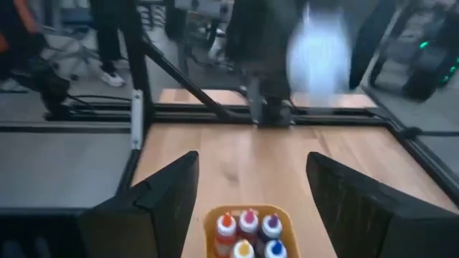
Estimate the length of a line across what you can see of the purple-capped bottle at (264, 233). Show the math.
True size ≈ 3.1 cm
Endpoints: (258, 231), (277, 239)
Apparent size = √((277 − 258)² + (239 − 231)²) = 21 px
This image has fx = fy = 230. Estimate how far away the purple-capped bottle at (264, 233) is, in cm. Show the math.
Depth = focal length × true size ÷ apparent size = 230 × 3.1 ÷ 21 = 34.0 cm
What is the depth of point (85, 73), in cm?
270.9
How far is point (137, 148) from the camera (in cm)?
59.3
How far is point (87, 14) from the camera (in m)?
2.482
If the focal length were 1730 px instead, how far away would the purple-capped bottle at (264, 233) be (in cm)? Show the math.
Depth = focal length × true size ÷ apparent size = 1730 × 3.1 ÷ 21 = 255.4 cm
